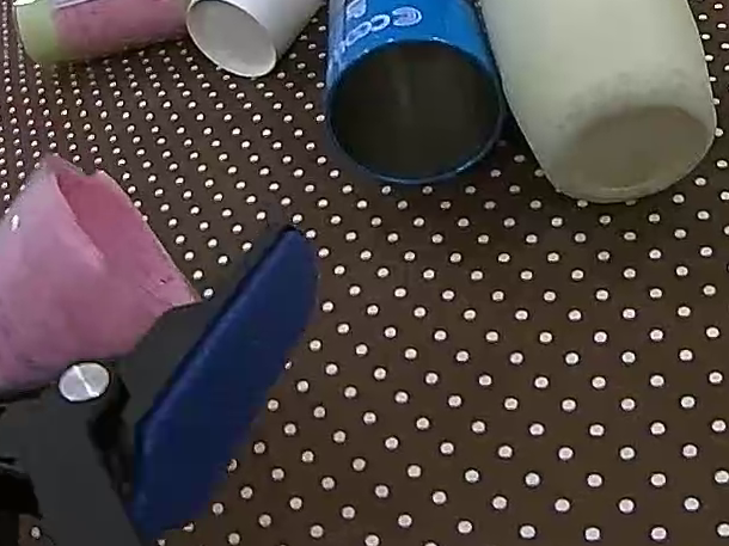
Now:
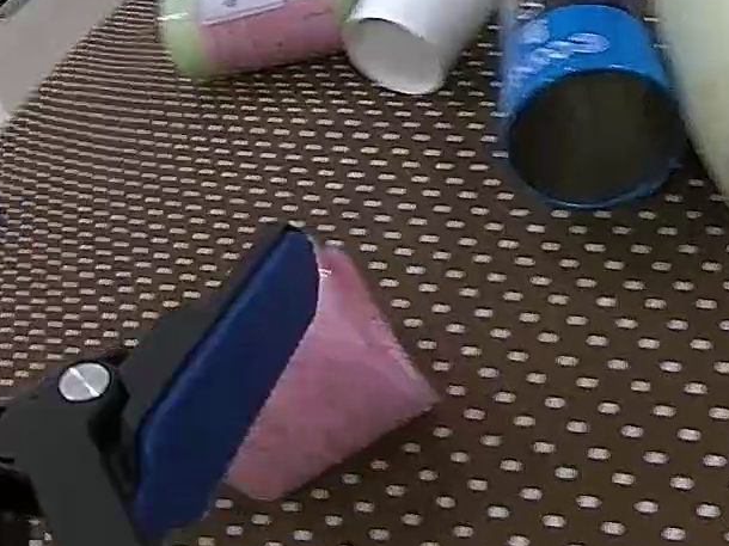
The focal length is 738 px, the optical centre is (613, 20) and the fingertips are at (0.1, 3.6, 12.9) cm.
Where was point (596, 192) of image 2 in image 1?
[420, 168]
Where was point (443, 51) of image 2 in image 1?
[279, 33]
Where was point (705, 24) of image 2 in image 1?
[525, 0]
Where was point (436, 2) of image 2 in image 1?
out of view
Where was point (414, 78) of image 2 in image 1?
[251, 60]
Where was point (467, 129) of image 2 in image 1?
[301, 109]
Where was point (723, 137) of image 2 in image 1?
[539, 110]
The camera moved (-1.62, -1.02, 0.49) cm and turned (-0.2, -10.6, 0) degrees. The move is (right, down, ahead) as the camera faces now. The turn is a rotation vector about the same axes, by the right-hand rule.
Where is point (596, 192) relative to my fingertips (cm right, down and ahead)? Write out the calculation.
Same point in image 1: (420, 168)
Lens distortion: too large to triangulate
Depth by eye ≈ 27.6 cm
Right of the camera ≈ -0.6 cm
Down from the camera ≈ 6.6 cm
Offset = (right, down, depth) - fingertips = (-0.6, 6.6, 27.6) - (0.1, 3.6, 12.9) = (-0.7, 3.0, 14.7) cm
Between the fingers? no
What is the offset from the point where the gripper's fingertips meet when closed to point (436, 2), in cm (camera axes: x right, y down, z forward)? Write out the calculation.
Same point in image 1: out of view, so can't triangulate
Depth by eye ≈ 34.7 cm
Right of the camera ≈ -8.5 cm
Down from the camera ≈ -0.8 cm
Offset = (right, down, depth) - fingertips = (-8.5, -0.8, 34.7) - (0.1, 3.6, 12.9) = (-8.6, -4.4, 21.8) cm
Between the fingers? no
